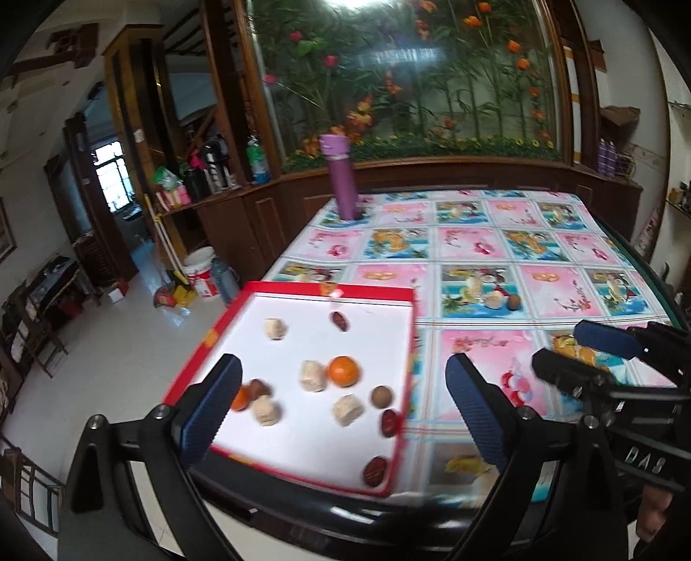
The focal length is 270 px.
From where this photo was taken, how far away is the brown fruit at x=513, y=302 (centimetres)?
About 30.2 centimetres
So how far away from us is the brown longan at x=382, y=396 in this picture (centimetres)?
About 23.6 centimetres
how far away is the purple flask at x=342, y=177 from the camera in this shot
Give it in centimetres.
About 59.9 centimetres
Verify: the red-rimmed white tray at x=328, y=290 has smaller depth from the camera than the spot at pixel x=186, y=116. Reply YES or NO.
YES
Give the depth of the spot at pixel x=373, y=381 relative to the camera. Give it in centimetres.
About 27.0 centimetres
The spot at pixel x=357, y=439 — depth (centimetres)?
About 21.6 centimetres
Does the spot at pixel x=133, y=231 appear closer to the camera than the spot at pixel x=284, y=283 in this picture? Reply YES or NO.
NO
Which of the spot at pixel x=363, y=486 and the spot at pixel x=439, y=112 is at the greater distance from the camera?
The spot at pixel x=439, y=112
